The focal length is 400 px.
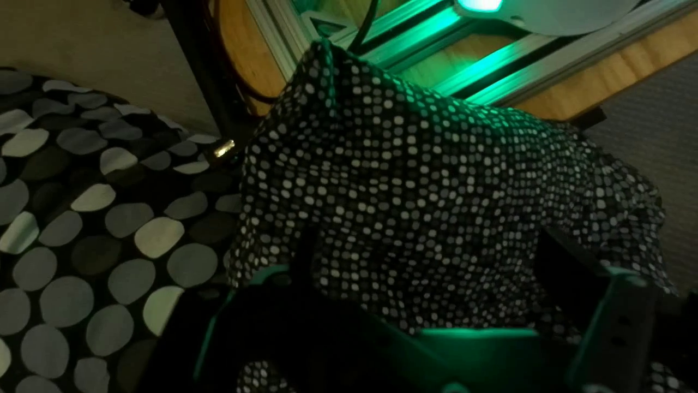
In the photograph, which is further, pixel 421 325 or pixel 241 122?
pixel 241 122

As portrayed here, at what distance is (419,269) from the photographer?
24.7 centimetres

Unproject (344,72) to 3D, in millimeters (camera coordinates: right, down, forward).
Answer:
(-4, -71, 227)

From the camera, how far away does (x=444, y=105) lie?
0.247 meters

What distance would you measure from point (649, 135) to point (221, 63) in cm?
112.4

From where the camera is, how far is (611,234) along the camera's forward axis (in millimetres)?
340

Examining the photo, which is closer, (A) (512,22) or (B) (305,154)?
(B) (305,154)

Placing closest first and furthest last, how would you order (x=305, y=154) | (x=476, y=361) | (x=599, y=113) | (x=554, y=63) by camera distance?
(x=476, y=361) < (x=305, y=154) < (x=554, y=63) < (x=599, y=113)

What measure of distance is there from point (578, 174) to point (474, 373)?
0.920 feet

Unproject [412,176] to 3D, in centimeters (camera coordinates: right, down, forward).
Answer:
(3.6, -1.3, 23.5)

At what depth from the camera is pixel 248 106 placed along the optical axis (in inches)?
14.55

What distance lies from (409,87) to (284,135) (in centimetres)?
8.4

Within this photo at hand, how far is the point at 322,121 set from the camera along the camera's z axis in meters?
0.217

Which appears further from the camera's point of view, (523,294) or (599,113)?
(599,113)

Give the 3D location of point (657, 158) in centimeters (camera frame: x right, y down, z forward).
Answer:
(79.5, -10.4, 104.0)

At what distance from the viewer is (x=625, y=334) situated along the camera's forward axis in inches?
3.44

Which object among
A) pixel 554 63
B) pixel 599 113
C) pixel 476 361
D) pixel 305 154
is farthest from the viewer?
pixel 599 113

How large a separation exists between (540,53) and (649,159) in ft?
3.080

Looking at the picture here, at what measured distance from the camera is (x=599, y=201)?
33.6cm

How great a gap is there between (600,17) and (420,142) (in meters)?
0.217

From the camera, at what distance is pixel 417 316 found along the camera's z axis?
0.821 feet

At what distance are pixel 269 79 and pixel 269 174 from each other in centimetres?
18.2

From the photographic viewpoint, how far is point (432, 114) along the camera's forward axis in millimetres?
238
